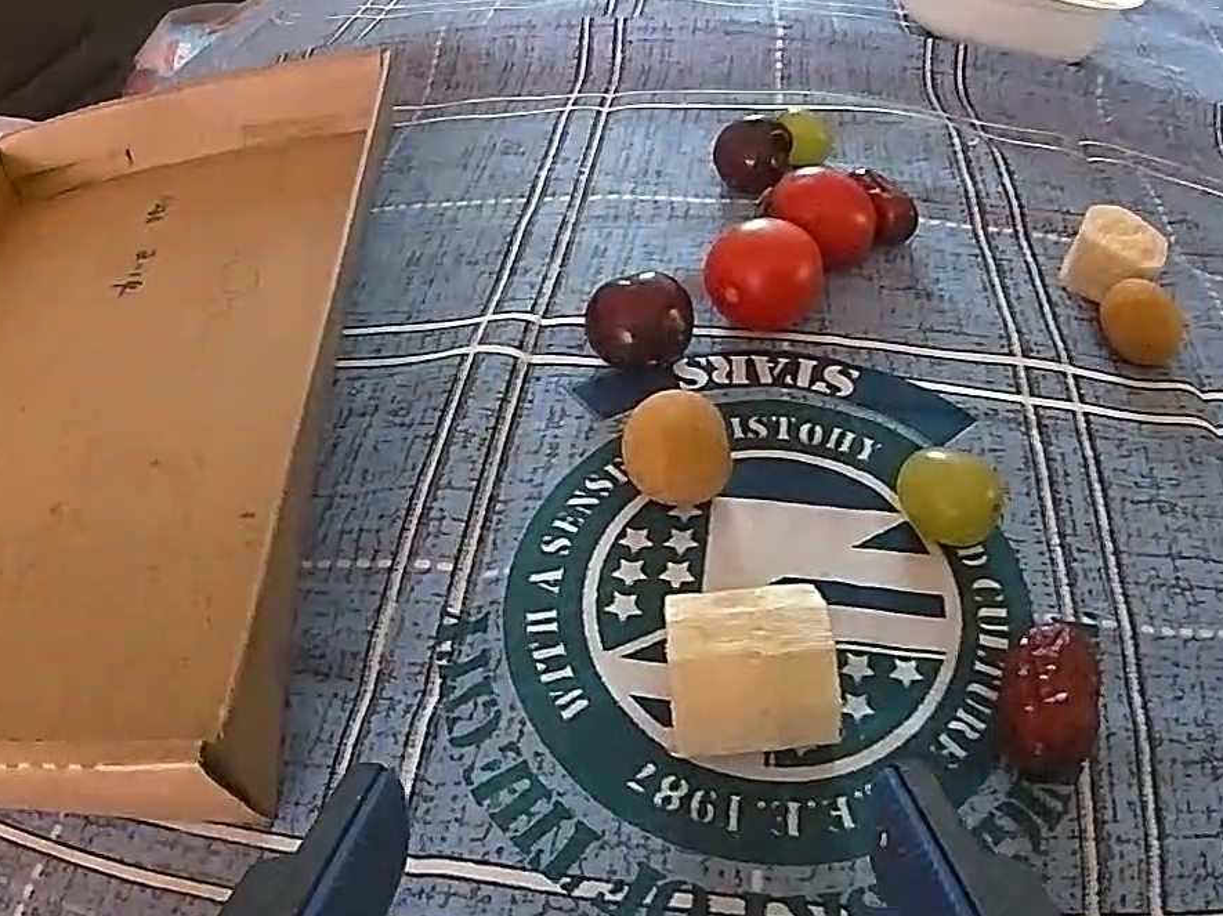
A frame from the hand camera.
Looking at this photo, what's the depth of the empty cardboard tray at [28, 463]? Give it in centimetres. I'd say 21.5 cm.
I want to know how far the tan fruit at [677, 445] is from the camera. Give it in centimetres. Roughly 19.1 cm.
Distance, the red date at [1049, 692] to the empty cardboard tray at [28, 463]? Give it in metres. Looks like 0.283 m.
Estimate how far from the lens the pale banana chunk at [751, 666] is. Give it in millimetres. Close to 152 mm.
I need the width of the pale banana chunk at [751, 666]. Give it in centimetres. Around 3.1 cm, I'd say.
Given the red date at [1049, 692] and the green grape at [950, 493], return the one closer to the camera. The red date, by the look of it.
